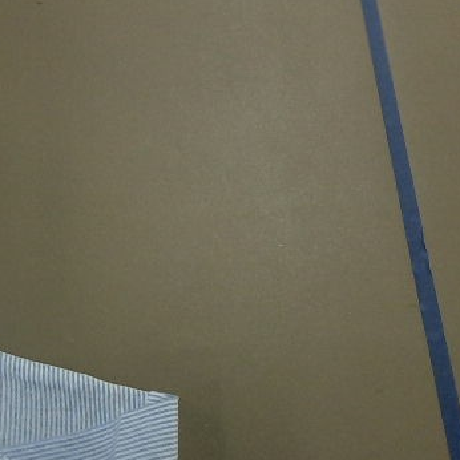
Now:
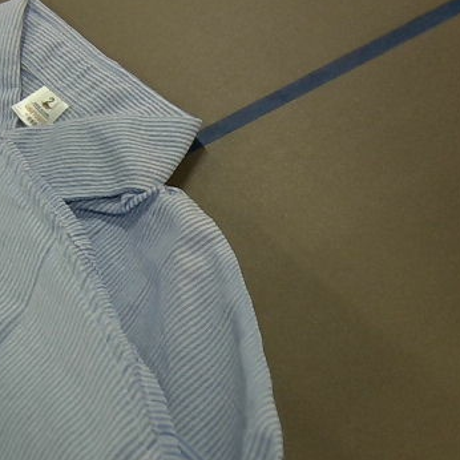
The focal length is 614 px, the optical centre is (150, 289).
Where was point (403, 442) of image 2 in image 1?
out of view
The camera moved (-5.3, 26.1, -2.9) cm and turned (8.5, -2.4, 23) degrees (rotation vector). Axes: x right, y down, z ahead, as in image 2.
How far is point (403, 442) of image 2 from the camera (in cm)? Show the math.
In image 1: out of view, so can't triangulate
Estimated depth ≈ 22.9 cm
